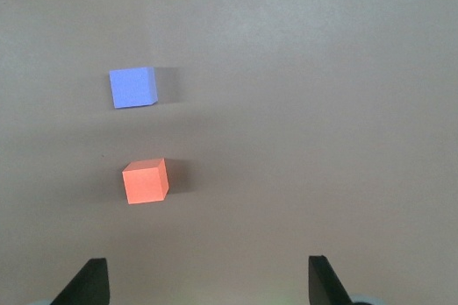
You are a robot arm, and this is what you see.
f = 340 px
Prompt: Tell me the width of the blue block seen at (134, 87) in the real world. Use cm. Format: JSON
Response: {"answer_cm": 7.0}

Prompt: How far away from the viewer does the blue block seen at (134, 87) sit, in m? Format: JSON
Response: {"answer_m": 0.540}

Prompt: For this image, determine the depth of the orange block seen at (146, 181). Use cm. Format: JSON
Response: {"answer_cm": 57.4}

